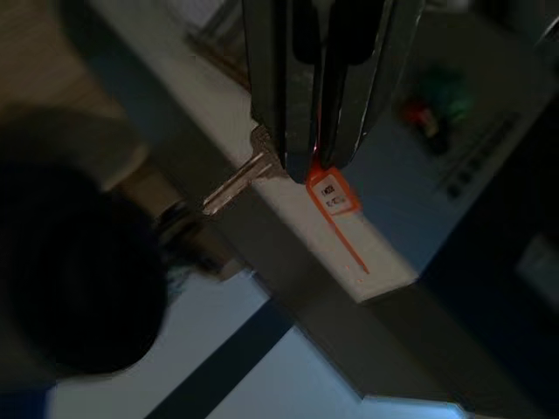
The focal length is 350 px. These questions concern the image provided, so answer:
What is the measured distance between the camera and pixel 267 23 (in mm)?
63

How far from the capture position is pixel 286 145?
0.085 m

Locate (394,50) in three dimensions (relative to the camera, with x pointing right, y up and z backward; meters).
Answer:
(0.022, 0.033, -0.067)

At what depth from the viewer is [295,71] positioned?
6.8 cm

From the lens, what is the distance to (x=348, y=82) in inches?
2.83

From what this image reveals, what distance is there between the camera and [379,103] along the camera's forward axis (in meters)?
0.077

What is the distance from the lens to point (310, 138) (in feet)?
0.276

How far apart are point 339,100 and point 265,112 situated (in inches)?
0.66

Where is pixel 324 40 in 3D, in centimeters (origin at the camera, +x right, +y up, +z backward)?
(0.8, 3.6, -7.0)

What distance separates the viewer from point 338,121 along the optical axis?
3.21 inches

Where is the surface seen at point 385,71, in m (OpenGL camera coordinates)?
(0.021, 0.030, -0.070)

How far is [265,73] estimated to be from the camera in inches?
2.81

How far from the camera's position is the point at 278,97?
74mm
